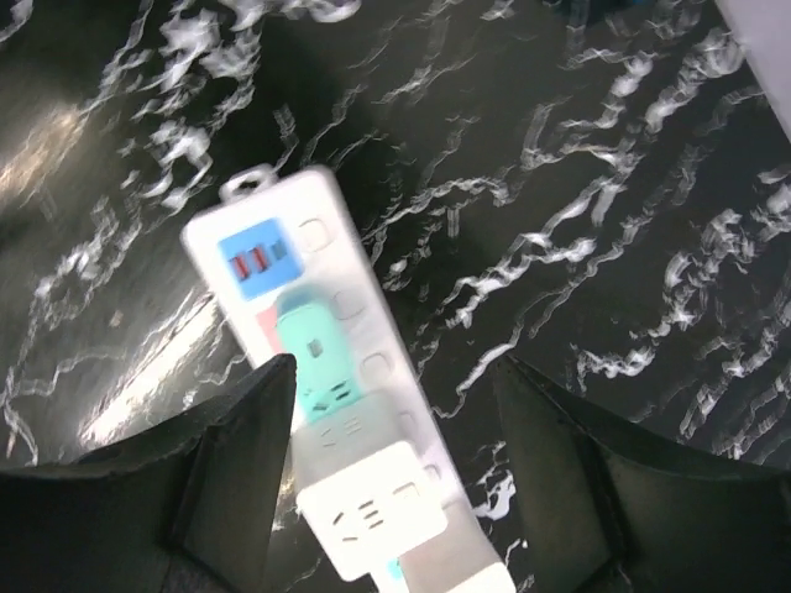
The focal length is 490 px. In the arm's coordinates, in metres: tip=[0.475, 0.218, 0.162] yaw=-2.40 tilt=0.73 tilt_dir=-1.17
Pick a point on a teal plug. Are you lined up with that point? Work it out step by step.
Teal plug: at (309, 328)
Spot straight below the gripper: (333, 296)
Gap right in the image ≈ -0.017 m
Gap up in the image ≈ -0.007 m
Image right, in the arm's axes = (cos(yaw), sin(yaw)) = (cos(-2.40), sin(-2.40)) = (-0.737, -0.675)
Image up, in the arm's axes = (-sin(yaw), cos(yaw)) = (0.675, -0.737)
Move = gap right · image right + gap up · image up = -0.017 · (-0.737, -0.675) + (-0.007) · (0.675, -0.737) = (0.008, 0.017) m
Target = tip + move = (0.475, 0.218) + (0.008, 0.017) = (0.483, 0.235) m
Distance to move = √(0.008² + 0.017²) = 0.019 m
Lined up (within 0.02 m)? 0.019 < 0.02, so yes
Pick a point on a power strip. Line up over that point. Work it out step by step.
Power strip: at (278, 253)
Spot straight below the gripper: (333, 296)
Gap right in the image ≈ -0.027 m
Gap up in the image ≈ 0.024 m
Image right, in the arm's axes = (cos(yaw), sin(yaw)) = (cos(-2.40), sin(-2.40)) = (-0.737, -0.675)
Image up, in the arm's axes = (-sin(yaw), cos(yaw)) = (0.675, -0.737)
Move = gap right · image right + gap up · image up = -0.027 · (-0.737, -0.675) + 0.024 · (0.675, -0.737) = (0.036, 0.001) m
Target = tip + move = (0.475, 0.218) + (0.036, 0.001) = (0.511, 0.219) m
Distance to move = √(0.036² + 0.001²) = 0.036 m
Lined up before the move (within 0.02 m)? 0.036 ≥ 0.02, so no
